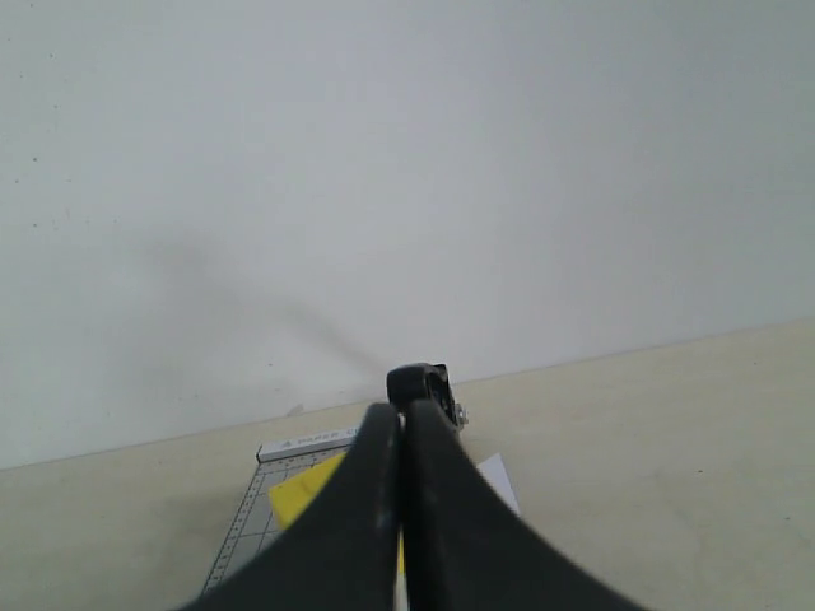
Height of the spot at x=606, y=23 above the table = 33.8 centimeters
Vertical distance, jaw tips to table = 25.7 centimeters
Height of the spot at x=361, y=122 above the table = 30.5 centimeters
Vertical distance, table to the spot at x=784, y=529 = 0.0 centimeters
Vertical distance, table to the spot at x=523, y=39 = 34.3 centimeters
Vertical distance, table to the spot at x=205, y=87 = 37.5 centimeters
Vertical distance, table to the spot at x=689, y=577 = 0.0 centimeters
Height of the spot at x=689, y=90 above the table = 26.0 centimeters
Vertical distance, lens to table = 31.9 centimeters
